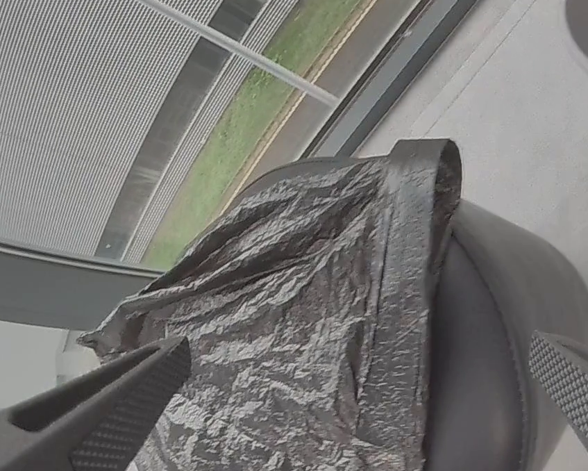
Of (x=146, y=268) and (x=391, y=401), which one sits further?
(x=146, y=268)

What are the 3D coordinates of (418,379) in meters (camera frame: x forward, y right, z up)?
(0.144, 0.050, -0.062)

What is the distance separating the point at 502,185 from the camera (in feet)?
1.814

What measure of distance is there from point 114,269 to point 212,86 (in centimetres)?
56.4

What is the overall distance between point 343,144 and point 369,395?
0.703 metres

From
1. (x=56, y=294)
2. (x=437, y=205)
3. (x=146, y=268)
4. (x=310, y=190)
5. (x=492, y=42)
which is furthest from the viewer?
(x=146, y=268)

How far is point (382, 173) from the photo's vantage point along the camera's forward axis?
16.5cm

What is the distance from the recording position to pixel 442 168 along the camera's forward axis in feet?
0.484

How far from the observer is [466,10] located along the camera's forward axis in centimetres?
61.3

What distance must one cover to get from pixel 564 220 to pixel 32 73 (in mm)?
926

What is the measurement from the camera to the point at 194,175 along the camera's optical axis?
0.821 meters

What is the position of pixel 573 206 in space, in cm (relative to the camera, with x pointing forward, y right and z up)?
(45.6, 42.9, 2.8)

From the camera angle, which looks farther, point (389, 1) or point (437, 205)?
point (389, 1)

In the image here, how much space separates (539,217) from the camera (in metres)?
0.497

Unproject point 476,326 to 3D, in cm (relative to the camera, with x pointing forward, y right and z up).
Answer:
(14.9, 8.0, -4.3)

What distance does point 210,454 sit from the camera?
228 millimetres

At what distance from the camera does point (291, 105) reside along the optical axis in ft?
2.528

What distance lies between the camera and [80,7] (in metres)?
0.481

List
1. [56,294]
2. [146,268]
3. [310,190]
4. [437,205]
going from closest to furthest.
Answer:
1. [437,205]
2. [310,190]
3. [56,294]
4. [146,268]

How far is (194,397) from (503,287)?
0.681 ft

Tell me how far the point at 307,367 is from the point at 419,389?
0.060m

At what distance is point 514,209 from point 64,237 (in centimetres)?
96.7

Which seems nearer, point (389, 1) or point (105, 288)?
point (389, 1)
